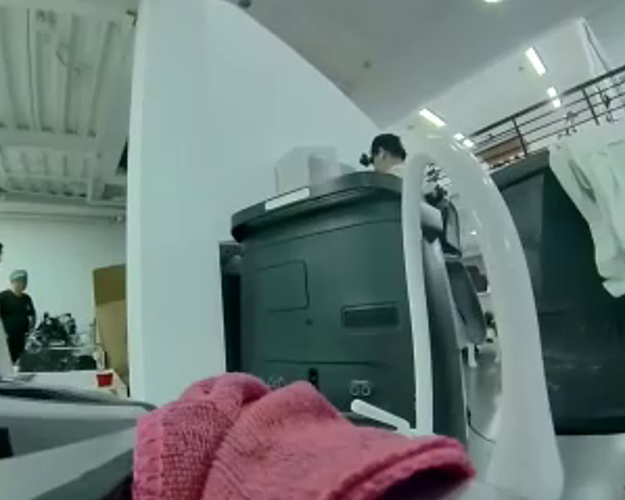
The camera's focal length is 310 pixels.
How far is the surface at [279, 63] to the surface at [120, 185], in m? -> about 2.262 meters
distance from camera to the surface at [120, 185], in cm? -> about 324.0 centimeters
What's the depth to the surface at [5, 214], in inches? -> about 100.3 inches
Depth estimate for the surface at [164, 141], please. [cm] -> about 86.4 centimeters
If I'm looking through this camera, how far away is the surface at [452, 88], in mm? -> about 5175 millimeters
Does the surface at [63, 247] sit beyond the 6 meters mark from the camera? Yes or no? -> no
